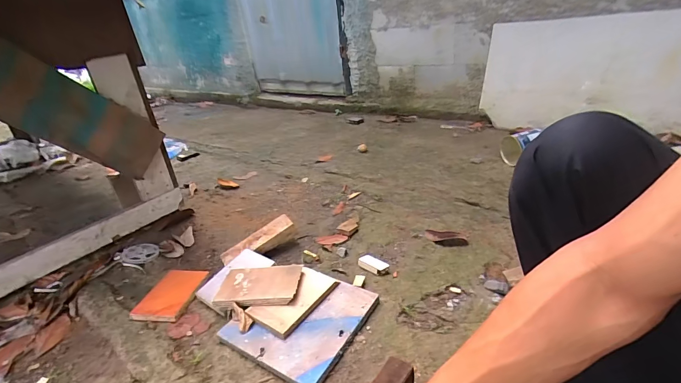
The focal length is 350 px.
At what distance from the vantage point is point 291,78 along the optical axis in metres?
2.469

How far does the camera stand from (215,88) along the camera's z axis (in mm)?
2706

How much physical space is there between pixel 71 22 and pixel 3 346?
779 mm

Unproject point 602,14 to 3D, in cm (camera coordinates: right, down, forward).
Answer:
(110.4, -74.3, 146.3)

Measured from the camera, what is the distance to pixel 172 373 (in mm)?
662

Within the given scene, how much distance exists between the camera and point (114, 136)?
3.288 ft

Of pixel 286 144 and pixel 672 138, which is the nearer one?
pixel 672 138

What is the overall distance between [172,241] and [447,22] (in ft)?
5.694

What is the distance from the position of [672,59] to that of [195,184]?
192.1 centimetres

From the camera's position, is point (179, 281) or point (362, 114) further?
point (362, 114)

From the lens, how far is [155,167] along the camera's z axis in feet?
3.684

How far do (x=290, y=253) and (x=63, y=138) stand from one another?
66.4 centimetres

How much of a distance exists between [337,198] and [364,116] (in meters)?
0.950

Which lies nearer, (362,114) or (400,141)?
(400,141)

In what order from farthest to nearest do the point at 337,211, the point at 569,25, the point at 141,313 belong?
1. the point at 569,25
2. the point at 337,211
3. the point at 141,313

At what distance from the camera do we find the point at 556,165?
30.7 cm

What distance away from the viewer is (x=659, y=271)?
238mm

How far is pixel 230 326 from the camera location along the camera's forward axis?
72.9 centimetres

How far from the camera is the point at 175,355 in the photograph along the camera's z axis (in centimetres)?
70.9

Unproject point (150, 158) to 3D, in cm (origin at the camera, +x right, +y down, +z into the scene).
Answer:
(-60.0, -10.4, 109.8)

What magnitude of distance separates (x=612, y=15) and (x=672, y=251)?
1702 mm

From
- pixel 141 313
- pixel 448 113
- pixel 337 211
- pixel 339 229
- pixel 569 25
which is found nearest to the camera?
pixel 141 313

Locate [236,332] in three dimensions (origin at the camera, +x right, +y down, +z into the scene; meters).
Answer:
(-0.213, 0.288, 0.711)
